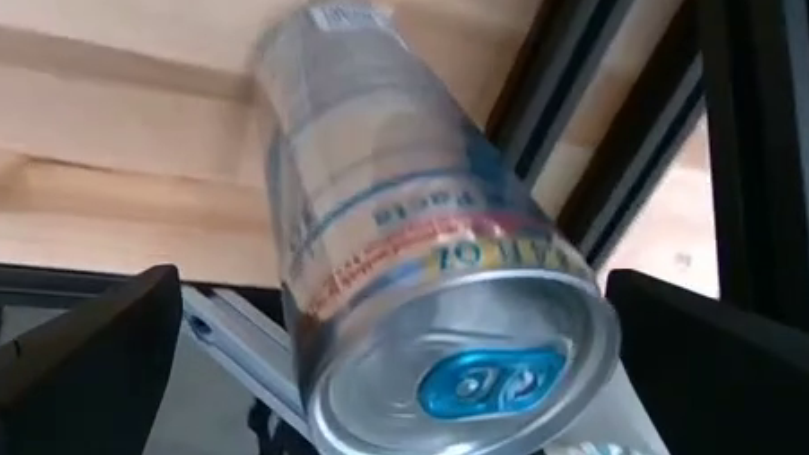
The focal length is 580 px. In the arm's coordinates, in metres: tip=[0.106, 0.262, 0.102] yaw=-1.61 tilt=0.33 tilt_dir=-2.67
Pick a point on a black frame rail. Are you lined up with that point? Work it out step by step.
Black frame rail: pixel (747, 65)
Spot straight below the gripper: (410, 288)
Error right in the image: about 0.081 m
Error up in the image: about 0.026 m
Image right, in the arm's axes = (cos(yaw), sin(yaw)) = (cos(-1.61), sin(-1.61)) = (-0.039, -0.999)
Image up, in the arm's axes = (-sin(yaw), cos(yaw)) = (0.999, -0.039)
Move = error right * image right + error up * image up = 0.081 * (-0.039, -0.999) + 0.026 * (0.999, -0.039) = (0.023, -0.082) m
Target = tip + move = (0.106, 0.262) + (0.023, -0.082) = (0.129, 0.180) m
Distance to move = sqrt(0.023^2 + (-0.082)^2) = 0.085 m
Lined up (within 0.02 m)? 0.085 >= 0.02, so no
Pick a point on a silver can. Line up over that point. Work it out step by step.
Silver can: pixel (424, 271)
Spot straight below the gripper: (410, 288)
Error right in the image: about -0.003 m
Error up in the image: about 0.018 m
Image right, in the arm's axes = (cos(yaw), sin(yaw)) = (cos(-1.61), sin(-1.61)) = (-0.039, -0.999)
Image up, in the arm's axes = (-sin(yaw), cos(yaw)) = (0.999, -0.039)
Move = error right * image right + error up * image up = -0.003 * (-0.039, -0.999) + 0.018 * (0.999, -0.039) = (0.018, 0.002) m
Target = tip + move = (0.106, 0.262) + (0.018, 0.002) = (0.124, 0.264) m
Distance to move = sqrt(0.018^2 + 0.002^2) = 0.018 m
Lined up before the move (within 0.02 m)? 0.018 < 0.02, so yes
